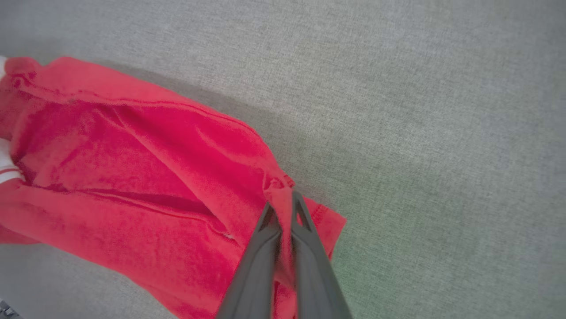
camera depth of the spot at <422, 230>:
142 millimetres.
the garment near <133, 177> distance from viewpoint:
169 millimetres.
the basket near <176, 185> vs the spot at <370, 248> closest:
Not in the image.
